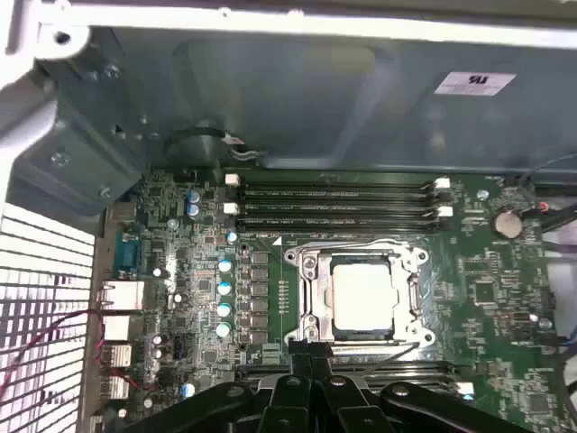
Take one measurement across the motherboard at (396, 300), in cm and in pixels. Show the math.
True size ~ 30.2 cm
Endpoints: (109, 293), (552, 304)
Apparent size = sqrt((552 - 109)**2 + (304 - 293)**2) = 443 px
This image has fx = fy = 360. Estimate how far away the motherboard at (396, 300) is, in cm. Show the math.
Depth = focal length * true size / apparent size = 360 * 30.2 / 443 = 24.5 cm
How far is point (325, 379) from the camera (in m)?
0.118
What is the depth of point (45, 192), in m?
0.156
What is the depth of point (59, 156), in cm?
14.0
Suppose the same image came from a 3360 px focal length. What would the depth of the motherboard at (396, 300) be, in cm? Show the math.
Depth = focal length * true size / apparent size = 3360 * 30.2 / 443 = 229.1 cm
